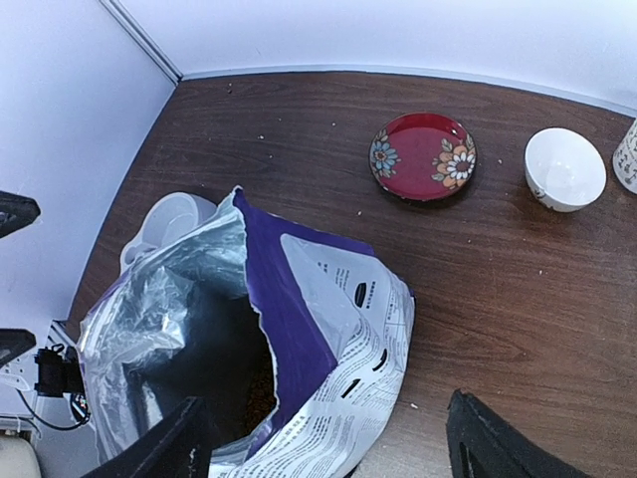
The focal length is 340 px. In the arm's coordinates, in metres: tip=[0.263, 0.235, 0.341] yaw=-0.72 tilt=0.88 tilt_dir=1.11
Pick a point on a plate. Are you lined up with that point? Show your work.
Plate: at (422, 156)
Where the gripper would land, going straight down: (408, 385)
Gap right in the image ≈ 0.055 m
Gap up in the image ≈ 0.313 m
Image right, in the arm's axes = (cos(yaw), sin(yaw)) = (cos(-0.72), sin(-0.72)) = (0.752, -0.659)
Image up, in the arm's axes = (-sin(yaw), cos(yaw)) = (0.659, 0.752)
Move = gap right × image right + gap up × image up = 0.055 × (0.752, -0.659) + 0.313 × (0.659, 0.752) = (0.248, 0.199) m
Target = tip + move = (0.263, 0.235) + (0.248, 0.199) = (0.511, 0.434) m
Distance to move = √(0.248² + 0.199²) = 0.318 m
Lined up (within 0.02 m)? 0.318 ≥ 0.02, so no
